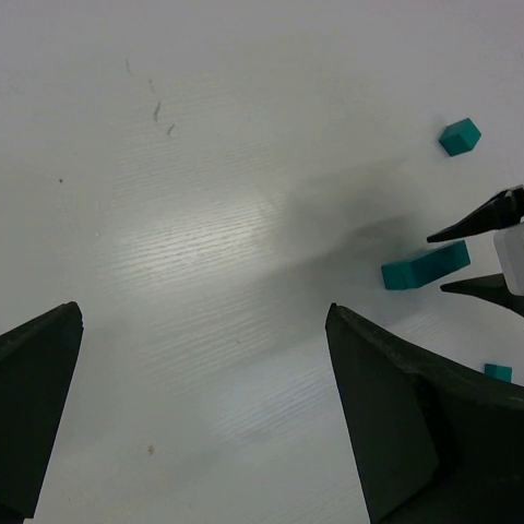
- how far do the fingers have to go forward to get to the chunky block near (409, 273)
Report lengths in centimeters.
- 16.1 centimeters
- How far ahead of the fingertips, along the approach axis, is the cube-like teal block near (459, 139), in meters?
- 0.297 meters
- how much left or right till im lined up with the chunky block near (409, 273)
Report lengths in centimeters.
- 18.2 centimeters right
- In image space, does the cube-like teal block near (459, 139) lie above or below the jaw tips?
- above
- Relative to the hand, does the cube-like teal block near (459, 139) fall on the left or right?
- right
